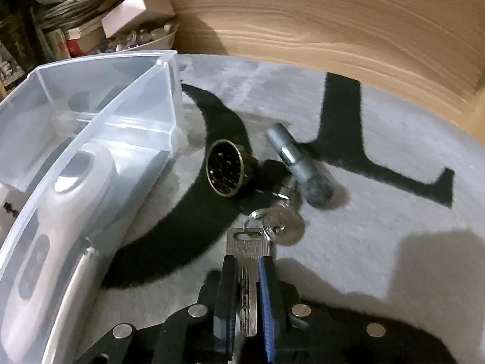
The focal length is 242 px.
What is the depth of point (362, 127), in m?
0.20
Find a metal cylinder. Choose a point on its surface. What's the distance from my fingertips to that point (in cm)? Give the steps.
Where the fingertips would meet: pixel (246, 272), depth ≈ 12.9 cm
Metal cylinder: pixel (301, 169), depth ≈ 14.6 cm
Forward = object depth − fingertip depth = 14.6 − 12.9 = 1.7 cm
Right of the fingertips ≈ 3.4 cm
Down from the fingertips ≈ -5.9 cm
Distance = √(forward² + right² + down²) = √(1.7² + 3.4² + (-5.9)²) = 7.0 cm
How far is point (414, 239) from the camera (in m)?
0.14
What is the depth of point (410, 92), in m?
0.24
